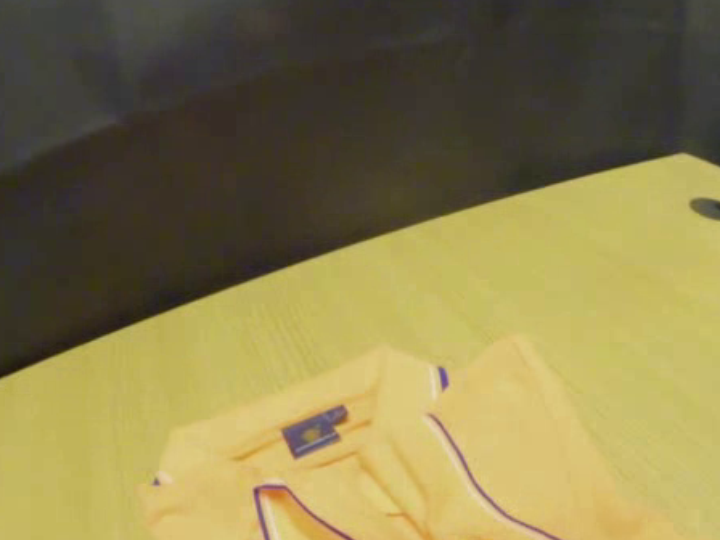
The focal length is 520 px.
Which of the two, the orange shirt at (391, 507) or pixel (37, 261), is further from the camera?
=> Pixel (37, 261)
Which of the two, pixel (142, 423) or pixel (566, 29), is further from the camera?
=> Pixel (566, 29)
Which of the two, pixel (21, 502) or pixel (693, 265), is further from the camera?
=> Pixel (693, 265)
Which of the two, pixel (259, 442) or pixel (643, 7), is further from the camera?
=> Pixel (643, 7)
In the actual world, pixel (643, 7) is how far from the orange shirt at (391, 507)?
=> ~679 millimeters
Please determine how far apart pixel (142, 423) and pixel (37, 261) are.
=> ~210 millimeters
